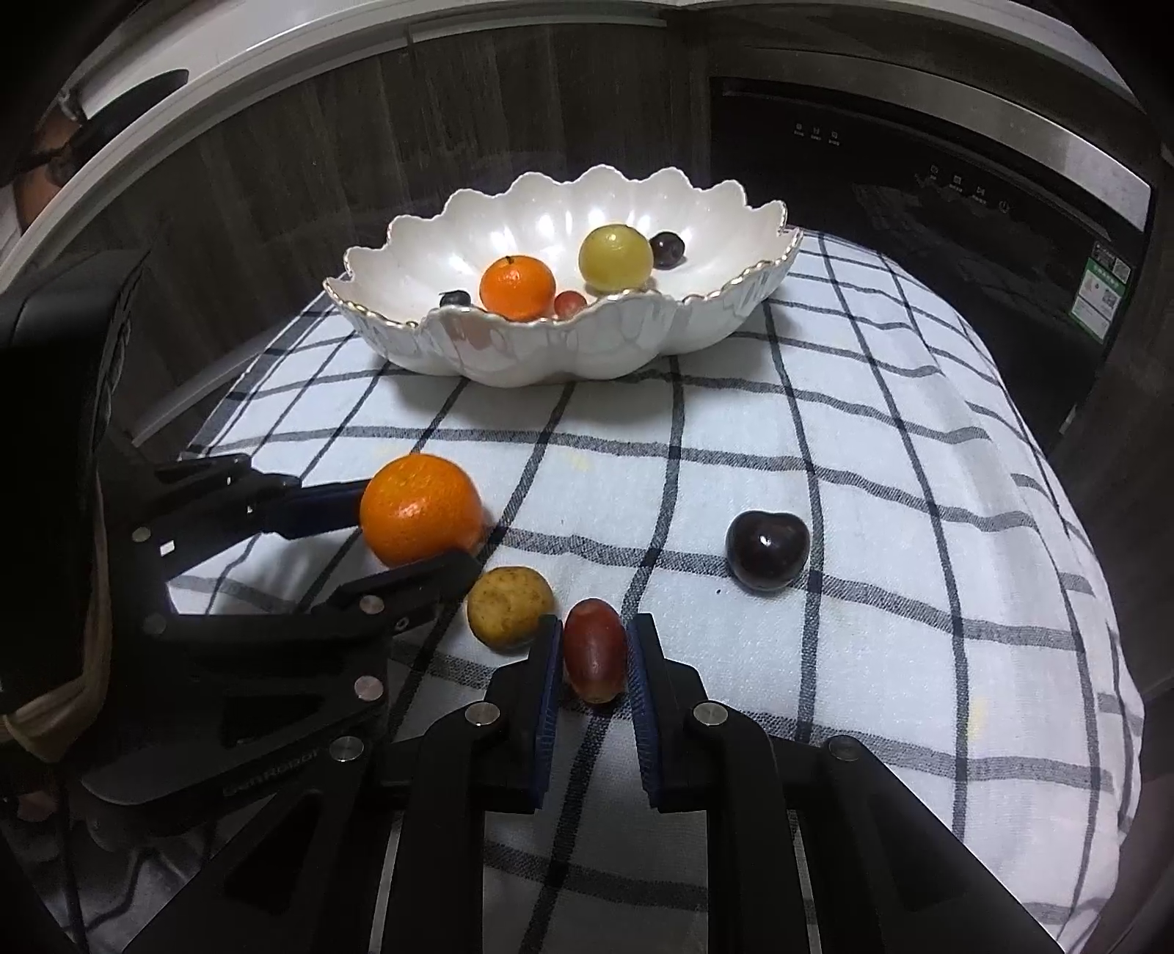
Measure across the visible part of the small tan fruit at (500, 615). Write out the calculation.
True size ≈ 2.8 cm
Endpoints: (480, 641), (536, 570)
Size in the image = √((536 − 480)² + (641 − 570)²) = 90 px
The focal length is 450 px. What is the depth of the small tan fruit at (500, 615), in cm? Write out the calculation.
Distance from the camera = focal length × true size / size in the image = 450 × 2.8 / 90 = 14.0 cm
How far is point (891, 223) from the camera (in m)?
0.345
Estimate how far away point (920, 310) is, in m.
0.250
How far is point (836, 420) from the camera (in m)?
0.191
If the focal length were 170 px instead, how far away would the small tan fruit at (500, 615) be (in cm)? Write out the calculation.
Distance from the camera = focal length × true size / size in the image = 170 × 2.8 / 90 = 5.3 cm
